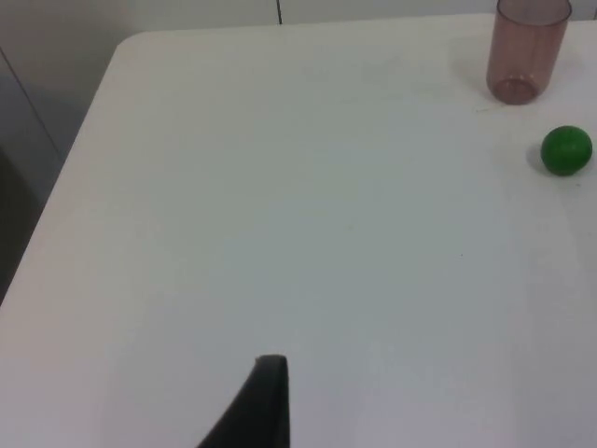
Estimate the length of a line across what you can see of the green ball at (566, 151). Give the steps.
Real size ≈ 4.4 cm
Opposite edges: (566, 126), (566, 175)
Size in the image = 175 - 126 = 49 px
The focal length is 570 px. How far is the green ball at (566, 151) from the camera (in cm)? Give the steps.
Depth = focal length · real size / size in the image = 570 · 4.4 / 49 = 51.2 cm
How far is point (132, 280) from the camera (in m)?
0.49
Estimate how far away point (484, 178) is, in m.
0.55
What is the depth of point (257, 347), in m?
0.44
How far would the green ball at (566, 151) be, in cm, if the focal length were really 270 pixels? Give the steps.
Depth = focal length · real size / size in the image = 270 · 4.4 / 49 = 24.2 cm
